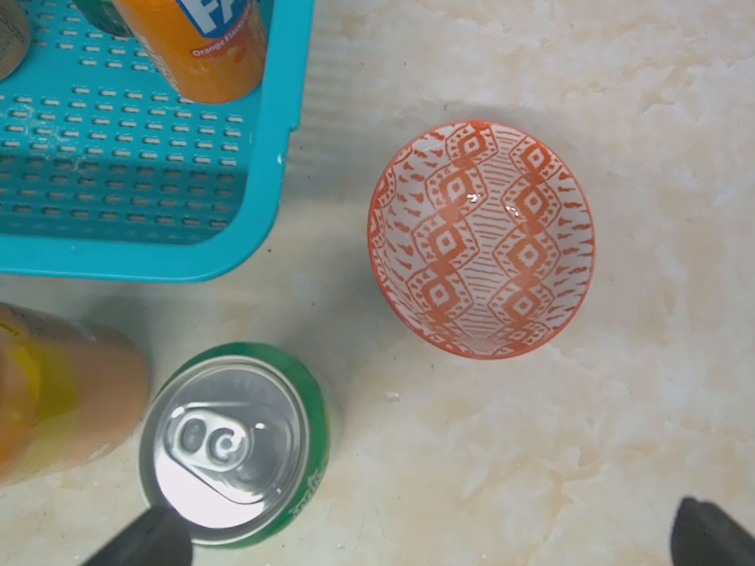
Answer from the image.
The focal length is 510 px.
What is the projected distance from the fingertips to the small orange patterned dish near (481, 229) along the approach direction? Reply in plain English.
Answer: The fingertips would draw even with the small orange patterned dish near (481, 229) after a forward move of 0.204m.
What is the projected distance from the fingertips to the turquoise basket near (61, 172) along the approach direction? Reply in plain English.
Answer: The fingertips would draw even with the turquoise basket near (61, 172) after a forward move of 0.208m.
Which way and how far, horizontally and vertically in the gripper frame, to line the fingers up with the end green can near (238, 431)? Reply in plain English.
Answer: The in-plane displacement from the gripper axis to the end green can near (238, 431) amounts to 0.066m left and 0.046m down.
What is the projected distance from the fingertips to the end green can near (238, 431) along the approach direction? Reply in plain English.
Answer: The fingertips would draw even with the end green can near (238, 431) after a forward move of 0.059m.
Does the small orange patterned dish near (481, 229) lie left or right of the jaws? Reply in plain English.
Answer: To center on the small orange patterned dish near (481, 229), the arm must translate right.
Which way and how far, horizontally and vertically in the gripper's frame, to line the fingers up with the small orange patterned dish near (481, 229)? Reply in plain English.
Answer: In the end effector's frame, pointing the fingers straight at the small orange patterned dish near (481, 229) calls for a shift of 0.025m right and 0.050m down.
